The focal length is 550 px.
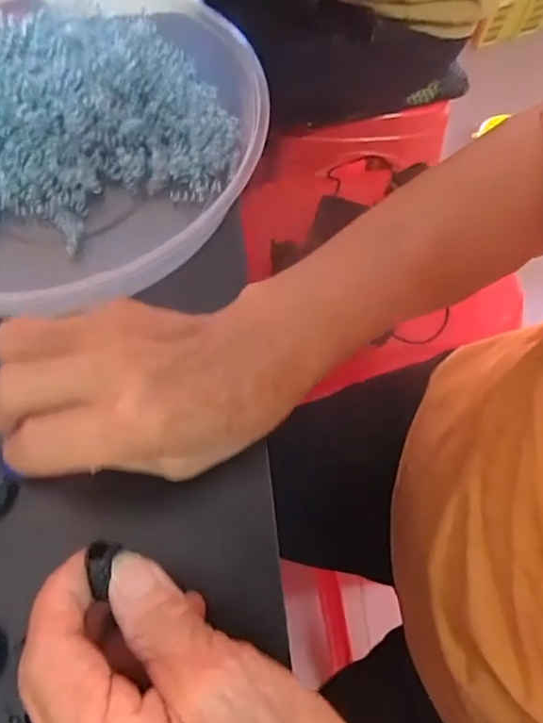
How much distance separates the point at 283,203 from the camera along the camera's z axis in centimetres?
68.5

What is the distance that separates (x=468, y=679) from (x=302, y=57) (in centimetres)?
68.6

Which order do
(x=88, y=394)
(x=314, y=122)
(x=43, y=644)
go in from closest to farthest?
1. (x=43, y=644)
2. (x=88, y=394)
3. (x=314, y=122)

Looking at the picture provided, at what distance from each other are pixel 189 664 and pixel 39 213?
249mm

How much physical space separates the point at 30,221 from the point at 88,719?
0.254m

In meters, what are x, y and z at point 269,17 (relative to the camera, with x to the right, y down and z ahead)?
(-0.006, -0.398, 0.664)

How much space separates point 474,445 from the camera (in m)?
0.296

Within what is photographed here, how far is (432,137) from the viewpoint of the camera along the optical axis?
832mm

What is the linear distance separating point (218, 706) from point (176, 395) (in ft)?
0.324

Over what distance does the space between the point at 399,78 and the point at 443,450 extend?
601 mm

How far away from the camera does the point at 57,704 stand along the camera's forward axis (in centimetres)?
13.9

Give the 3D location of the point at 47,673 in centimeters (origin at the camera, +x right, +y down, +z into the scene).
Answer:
(-6.3, 8.7, 14.4)

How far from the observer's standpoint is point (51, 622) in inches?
6.15

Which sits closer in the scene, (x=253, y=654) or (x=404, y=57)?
(x=253, y=654)

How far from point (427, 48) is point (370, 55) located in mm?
72

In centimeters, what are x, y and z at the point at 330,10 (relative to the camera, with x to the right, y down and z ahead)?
(6.3, -38.9, 64.2)

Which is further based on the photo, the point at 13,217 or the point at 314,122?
the point at 314,122

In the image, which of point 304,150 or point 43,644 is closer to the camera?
point 43,644

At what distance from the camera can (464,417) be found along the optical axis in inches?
12.58

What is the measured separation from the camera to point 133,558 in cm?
18.6

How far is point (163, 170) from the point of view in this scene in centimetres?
31.2

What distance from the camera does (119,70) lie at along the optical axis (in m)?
0.316

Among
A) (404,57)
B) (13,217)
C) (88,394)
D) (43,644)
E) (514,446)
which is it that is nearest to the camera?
(43,644)
